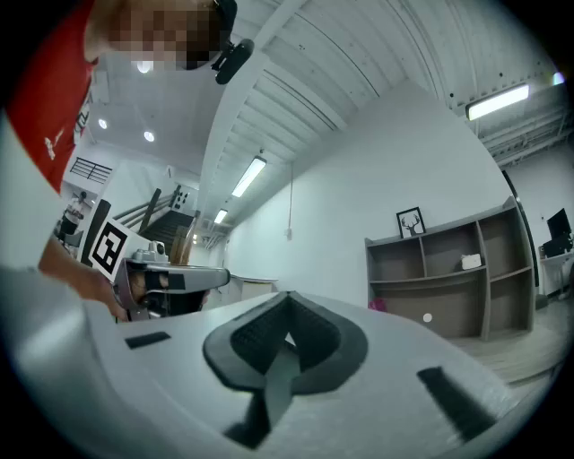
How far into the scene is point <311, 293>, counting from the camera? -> 117.8 cm
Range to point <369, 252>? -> 76.8 cm
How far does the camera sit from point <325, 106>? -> 115.1 cm
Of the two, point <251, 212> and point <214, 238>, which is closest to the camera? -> point <251, 212>
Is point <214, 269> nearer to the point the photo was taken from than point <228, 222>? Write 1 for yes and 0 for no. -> 1
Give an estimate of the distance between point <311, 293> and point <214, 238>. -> 568.1 cm
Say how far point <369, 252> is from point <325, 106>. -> 151.6 cm
